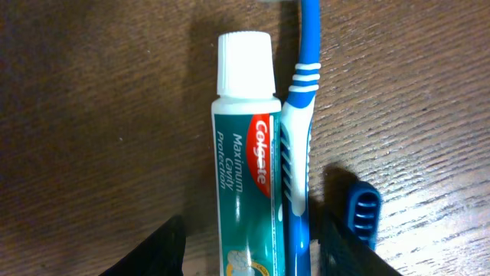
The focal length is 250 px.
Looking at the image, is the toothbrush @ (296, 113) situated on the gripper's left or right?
Right.
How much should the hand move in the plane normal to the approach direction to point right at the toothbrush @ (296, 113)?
0.7 in right, 1.7 in up.
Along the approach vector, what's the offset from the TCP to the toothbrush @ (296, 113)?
0.3 in.
